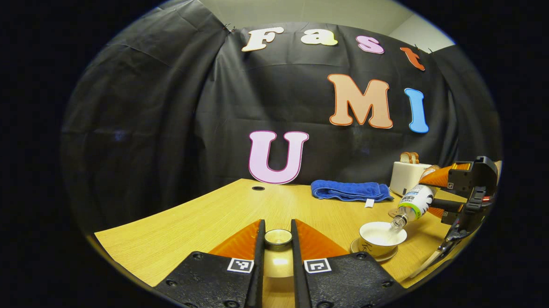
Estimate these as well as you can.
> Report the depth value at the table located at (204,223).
The camera is 26.6 cm from the table located at (204,223).
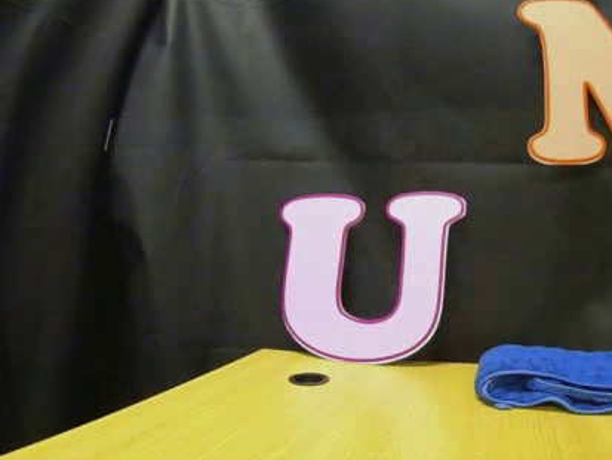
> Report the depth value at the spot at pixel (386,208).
The camera is 77.0 cm from the spot at pixel (386,208).
